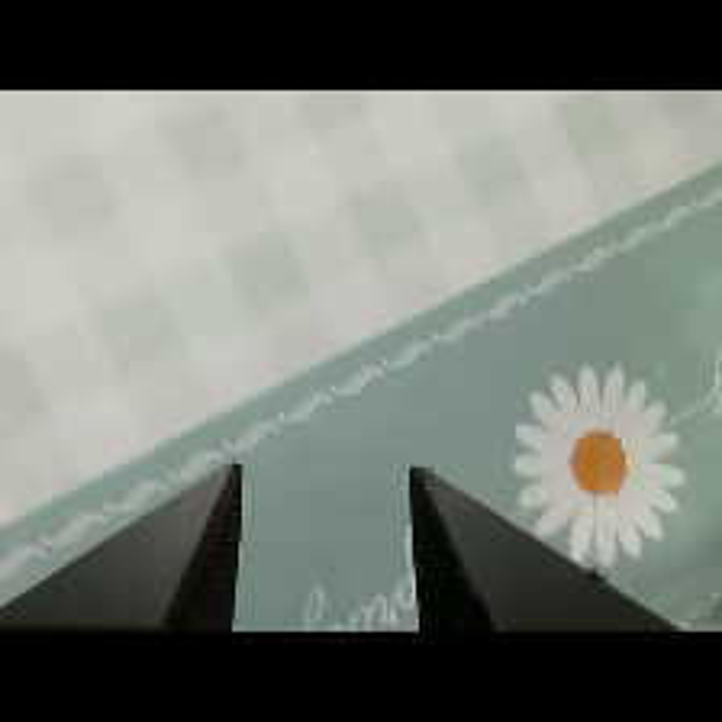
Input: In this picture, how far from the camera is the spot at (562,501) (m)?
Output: It's roughly 0.475 m from the lens.
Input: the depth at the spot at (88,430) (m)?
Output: Close to 0.405 m.
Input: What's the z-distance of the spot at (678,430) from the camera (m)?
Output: 0.502 m.
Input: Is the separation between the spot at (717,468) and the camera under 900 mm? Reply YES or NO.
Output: YES
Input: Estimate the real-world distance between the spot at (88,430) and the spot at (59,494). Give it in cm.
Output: Close to 3.6 cm.
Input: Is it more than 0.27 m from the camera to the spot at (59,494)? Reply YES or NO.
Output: YES
